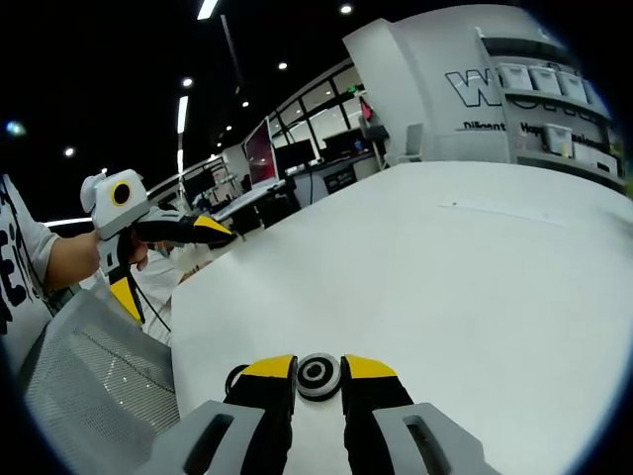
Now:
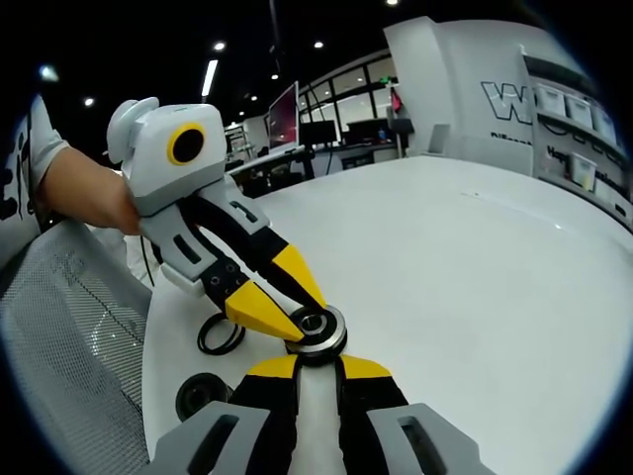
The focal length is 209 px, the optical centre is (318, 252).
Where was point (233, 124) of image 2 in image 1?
[213, 156]
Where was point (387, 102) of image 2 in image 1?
[358, 110]
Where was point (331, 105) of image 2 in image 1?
[305, 122]
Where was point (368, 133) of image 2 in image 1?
[345, 146]
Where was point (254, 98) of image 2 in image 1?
[229, 128]
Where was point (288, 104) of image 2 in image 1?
[262, 140]
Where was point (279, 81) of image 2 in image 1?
[250, 108]
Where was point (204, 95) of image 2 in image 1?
[180, 132]
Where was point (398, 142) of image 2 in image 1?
[375, 149]
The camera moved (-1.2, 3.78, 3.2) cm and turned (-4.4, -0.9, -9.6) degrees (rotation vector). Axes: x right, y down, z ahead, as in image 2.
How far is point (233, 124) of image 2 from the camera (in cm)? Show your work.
Same point in image 1: (213, 156)
Lens distortion: too large to triangulate
Estimated depth ~ 438.8 cm
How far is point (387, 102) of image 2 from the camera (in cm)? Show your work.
Same point in image 1: (358, 110)
Lens distortion: too large to triangulate
Estimated depth ~ 280.6 cm
